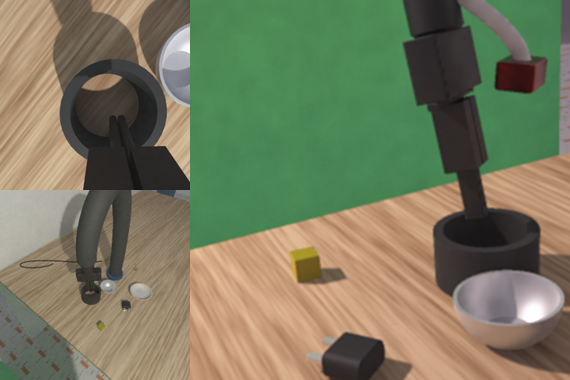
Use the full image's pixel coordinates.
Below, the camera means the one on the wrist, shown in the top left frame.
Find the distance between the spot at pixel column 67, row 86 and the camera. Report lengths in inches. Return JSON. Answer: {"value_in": 4.6}
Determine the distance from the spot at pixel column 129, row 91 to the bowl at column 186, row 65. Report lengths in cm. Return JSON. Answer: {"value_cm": 7.4}
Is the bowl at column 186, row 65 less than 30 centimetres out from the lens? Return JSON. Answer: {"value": true}
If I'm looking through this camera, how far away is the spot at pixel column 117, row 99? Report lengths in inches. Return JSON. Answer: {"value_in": 6.6}
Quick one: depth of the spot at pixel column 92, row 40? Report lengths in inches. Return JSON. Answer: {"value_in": 6.4}
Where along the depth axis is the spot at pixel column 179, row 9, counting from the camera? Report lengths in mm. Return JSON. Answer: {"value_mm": 163}
